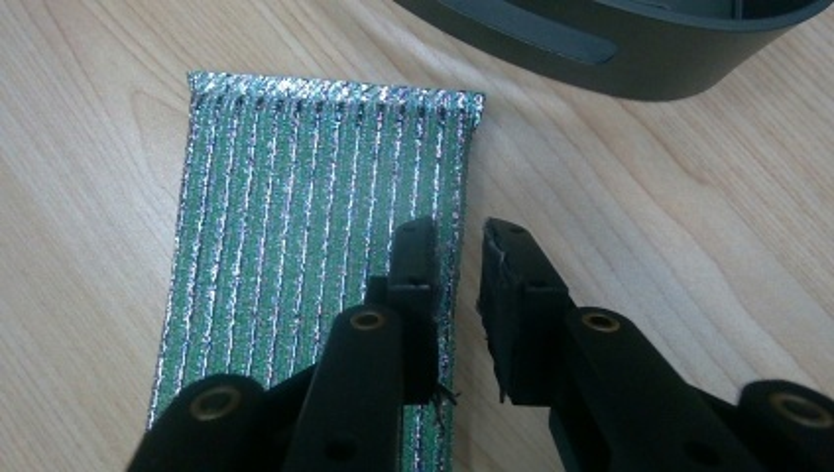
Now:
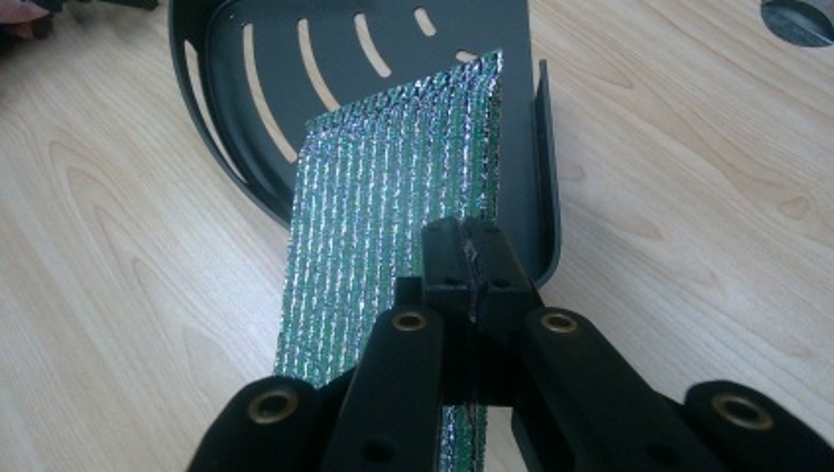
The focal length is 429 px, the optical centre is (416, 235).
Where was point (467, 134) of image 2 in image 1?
moved
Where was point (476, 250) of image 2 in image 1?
on the gripper
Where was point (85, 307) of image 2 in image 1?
out of view
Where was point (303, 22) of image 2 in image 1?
out of view
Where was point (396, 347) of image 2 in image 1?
on the gripper
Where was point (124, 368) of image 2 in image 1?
[22, 147]
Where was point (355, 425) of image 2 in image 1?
on the gripper
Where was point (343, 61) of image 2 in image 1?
out of view
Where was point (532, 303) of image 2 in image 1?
on the gripper
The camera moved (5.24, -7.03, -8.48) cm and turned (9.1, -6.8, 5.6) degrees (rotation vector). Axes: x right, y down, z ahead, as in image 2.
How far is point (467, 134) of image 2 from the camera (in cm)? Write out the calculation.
Same point in image 1: it moved, so can't triangulate
Depth by eye: about 12.2 cm
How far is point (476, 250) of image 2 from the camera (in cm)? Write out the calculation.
Same point in image 1: it moves with the camera, so can't triangulate
Depth by eye: about 9.2 cm
